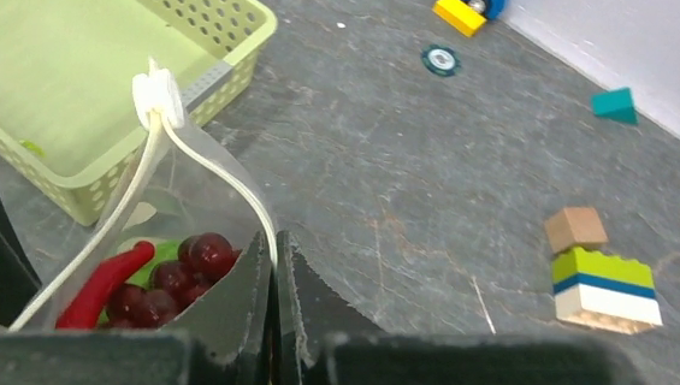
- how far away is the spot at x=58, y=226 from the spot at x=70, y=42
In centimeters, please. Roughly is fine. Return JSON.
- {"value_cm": 18}
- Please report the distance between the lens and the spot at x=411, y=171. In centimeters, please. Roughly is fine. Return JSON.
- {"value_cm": 46}
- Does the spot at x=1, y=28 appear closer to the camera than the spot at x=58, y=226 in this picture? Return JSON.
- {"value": false}
